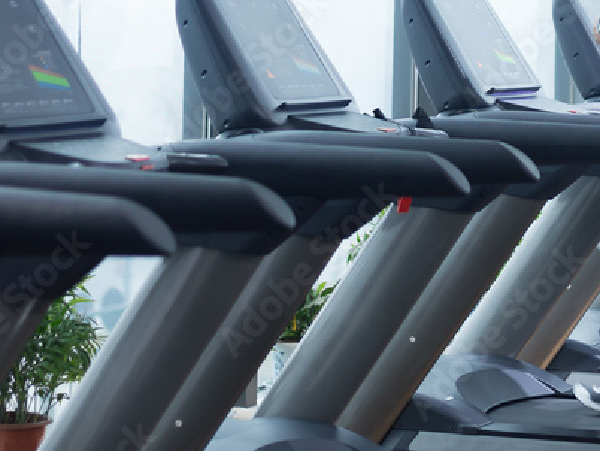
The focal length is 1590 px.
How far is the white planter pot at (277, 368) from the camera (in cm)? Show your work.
Endpoints: (296, 341), (258, 399)
Physical span: about 20.4 cm
Span in pixels = sqrt((296 - 258)^2 + (399 - 341)^2) = 69 px
Depth = focal length * physical span / span in pixels = 1590 * 20.4 / 69 = 470.1 cm
